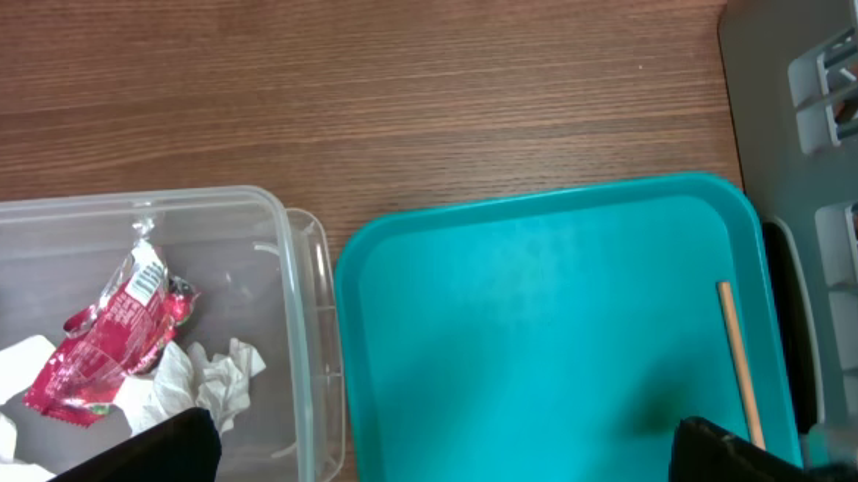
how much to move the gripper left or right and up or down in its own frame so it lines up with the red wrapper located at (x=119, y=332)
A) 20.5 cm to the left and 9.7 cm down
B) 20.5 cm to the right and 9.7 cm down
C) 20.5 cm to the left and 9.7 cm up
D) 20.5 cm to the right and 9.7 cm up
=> A
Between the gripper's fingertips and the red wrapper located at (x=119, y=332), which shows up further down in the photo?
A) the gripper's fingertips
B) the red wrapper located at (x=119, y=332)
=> A
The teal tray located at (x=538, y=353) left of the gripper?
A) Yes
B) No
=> B
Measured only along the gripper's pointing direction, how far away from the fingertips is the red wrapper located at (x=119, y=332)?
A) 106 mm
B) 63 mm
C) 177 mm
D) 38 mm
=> C
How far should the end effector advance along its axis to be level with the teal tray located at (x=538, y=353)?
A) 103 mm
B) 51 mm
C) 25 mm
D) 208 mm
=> D
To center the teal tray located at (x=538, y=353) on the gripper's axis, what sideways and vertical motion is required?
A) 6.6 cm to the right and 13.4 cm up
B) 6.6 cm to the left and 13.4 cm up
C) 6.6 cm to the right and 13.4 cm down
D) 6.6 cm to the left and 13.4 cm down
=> C
